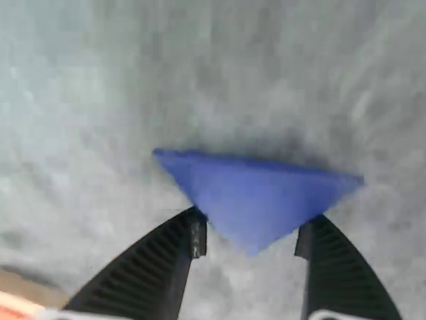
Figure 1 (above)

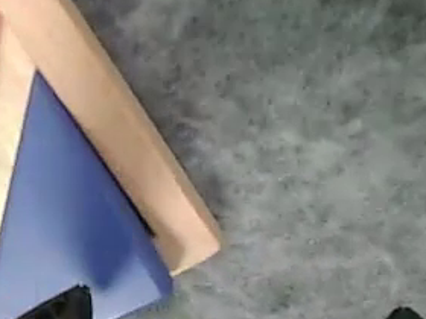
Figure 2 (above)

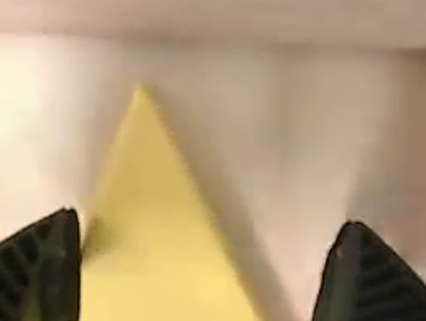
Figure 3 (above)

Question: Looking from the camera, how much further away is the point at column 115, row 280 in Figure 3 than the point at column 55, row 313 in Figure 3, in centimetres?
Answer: 3.7

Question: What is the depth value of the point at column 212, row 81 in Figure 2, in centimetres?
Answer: 13.4

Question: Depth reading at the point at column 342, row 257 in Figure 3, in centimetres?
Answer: 11.8

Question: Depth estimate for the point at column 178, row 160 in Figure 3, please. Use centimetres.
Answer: 14.0

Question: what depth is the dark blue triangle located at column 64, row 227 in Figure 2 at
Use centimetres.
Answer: 13.3

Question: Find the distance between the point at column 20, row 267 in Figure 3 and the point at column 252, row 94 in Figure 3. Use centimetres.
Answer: 5.3

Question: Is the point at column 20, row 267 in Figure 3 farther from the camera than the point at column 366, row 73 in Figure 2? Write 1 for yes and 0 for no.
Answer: 0

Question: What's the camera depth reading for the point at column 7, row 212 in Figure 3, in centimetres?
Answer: 14.5

